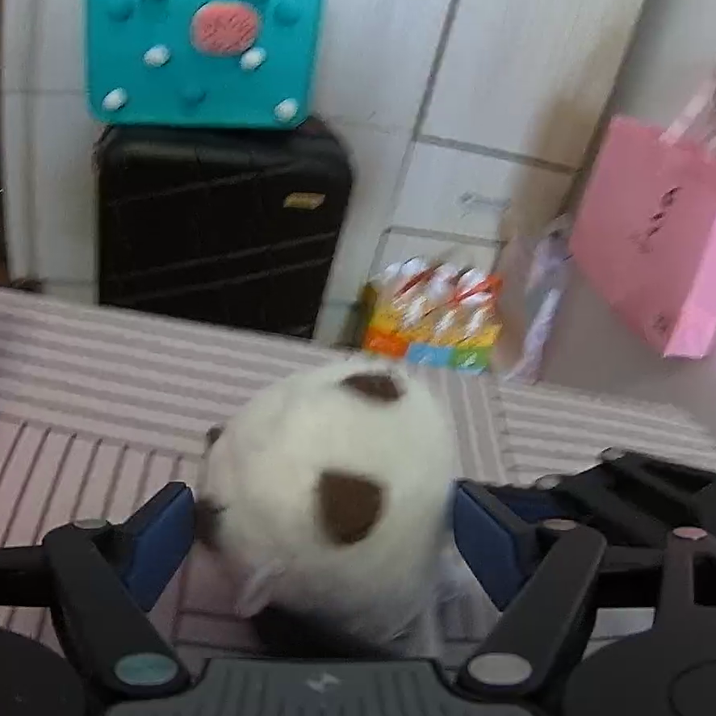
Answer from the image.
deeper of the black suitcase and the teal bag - The black suitcase.
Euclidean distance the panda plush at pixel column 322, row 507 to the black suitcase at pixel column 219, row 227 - 666 mm.
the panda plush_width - 64 mm.
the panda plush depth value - 135 mm.
